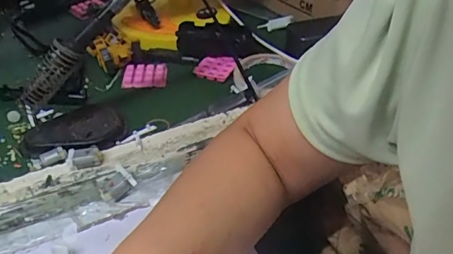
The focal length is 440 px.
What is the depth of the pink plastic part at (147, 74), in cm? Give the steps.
Edge pixels: (122, 77), (167, 75)
Real size ~ 6.2 cm
Apparent size = sqrt((167 - 122)**2 + (77 - 75)**2) = 45 px
Depth = focal length * real size / apparent size = 440 * 6.2 / 45 = 60.6 cm
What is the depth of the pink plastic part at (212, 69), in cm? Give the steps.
Edge pixels: (194, 68), (235, 68)
Real size ~ 5.9 cm
Apparent size = 235 - 194 = 41 px
Depth = focal length * real size / apparent size = 440 * 5.9 / 41 = 63.3 cm
